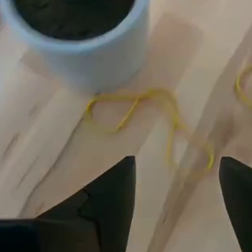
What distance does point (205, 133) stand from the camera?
21.0 cm

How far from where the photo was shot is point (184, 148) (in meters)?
0.209

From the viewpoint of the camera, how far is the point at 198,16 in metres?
0.232

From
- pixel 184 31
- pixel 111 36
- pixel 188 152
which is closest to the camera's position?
pixel 111 36

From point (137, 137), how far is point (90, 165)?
4.5 cm

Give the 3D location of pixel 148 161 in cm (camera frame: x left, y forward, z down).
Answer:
(-1.9, 20.9, 2.9)

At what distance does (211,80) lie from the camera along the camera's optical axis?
0.716ft

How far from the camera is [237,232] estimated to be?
0.282ft

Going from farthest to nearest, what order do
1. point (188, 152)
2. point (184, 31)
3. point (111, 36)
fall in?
1. point (184, 31)
2. point (188, 152)
3. point (111, 36)

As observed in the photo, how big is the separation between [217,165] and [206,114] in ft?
0.147

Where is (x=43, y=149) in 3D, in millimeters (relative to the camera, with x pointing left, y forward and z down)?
(67, 219, 19)

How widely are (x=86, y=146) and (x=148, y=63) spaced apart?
90 mm

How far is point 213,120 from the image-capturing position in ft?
0.694

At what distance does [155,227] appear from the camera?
199mm

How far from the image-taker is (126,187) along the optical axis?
84 mm

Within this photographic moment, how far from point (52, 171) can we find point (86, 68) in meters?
0.089

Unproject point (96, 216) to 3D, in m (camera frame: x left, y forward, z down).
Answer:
(0.007, 0.060, 0.021)

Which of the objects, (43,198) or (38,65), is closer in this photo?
(43,198)

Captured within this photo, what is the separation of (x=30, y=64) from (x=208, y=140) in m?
0.169

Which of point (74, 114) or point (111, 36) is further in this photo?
point (74, 114)

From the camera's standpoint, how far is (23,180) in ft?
0.705

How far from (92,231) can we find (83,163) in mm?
160
